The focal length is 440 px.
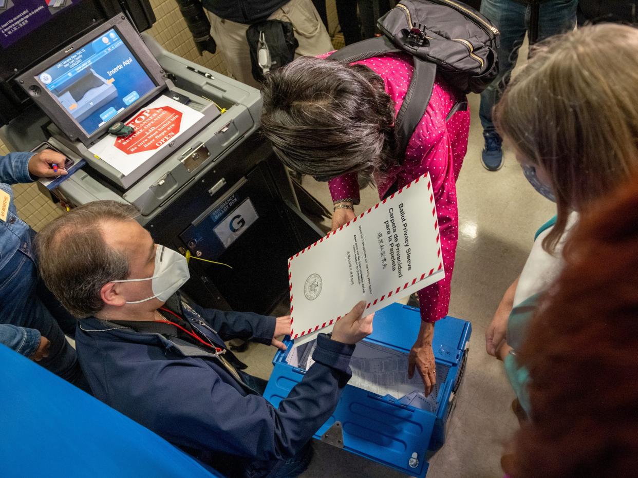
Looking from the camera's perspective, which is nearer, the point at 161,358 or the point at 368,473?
the point at 161,358

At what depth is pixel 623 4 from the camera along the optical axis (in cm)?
183

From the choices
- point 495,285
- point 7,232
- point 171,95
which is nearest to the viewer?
point 7,232

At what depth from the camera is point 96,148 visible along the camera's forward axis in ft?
5.32

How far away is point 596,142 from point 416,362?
3.02 feet

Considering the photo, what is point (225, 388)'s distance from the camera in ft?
3.71

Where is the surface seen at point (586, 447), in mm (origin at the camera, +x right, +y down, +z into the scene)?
(248, 193, 408)

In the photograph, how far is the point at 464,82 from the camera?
4.33 ft

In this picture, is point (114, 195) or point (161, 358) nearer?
point (161, 358)

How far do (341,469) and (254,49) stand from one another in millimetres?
2065

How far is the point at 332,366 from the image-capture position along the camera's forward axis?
1188 mm

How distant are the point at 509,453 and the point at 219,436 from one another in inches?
30.3

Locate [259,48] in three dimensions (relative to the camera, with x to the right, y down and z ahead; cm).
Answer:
(-30, -95, 219)

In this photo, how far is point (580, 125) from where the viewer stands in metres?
0.83

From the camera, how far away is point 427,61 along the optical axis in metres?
1.25

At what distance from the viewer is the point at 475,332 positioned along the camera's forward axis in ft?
7.13

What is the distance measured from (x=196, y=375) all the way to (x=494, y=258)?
181 cm

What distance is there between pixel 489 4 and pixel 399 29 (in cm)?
103

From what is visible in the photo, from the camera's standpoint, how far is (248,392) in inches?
53.7

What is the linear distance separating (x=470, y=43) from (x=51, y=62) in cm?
137

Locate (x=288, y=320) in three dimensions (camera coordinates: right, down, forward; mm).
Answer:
(-118, 319, 1733)

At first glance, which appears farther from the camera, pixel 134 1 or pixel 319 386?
pixel 134 1

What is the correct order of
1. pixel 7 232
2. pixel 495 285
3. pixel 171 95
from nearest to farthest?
pixel 7 232 < pixel 171 95 < pixel 495 285
